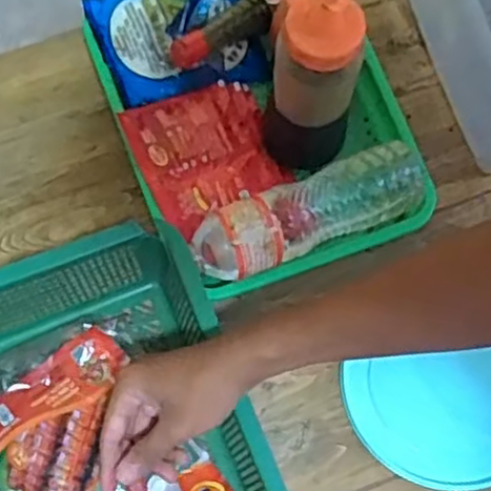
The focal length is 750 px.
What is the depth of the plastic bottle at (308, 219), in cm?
65.3
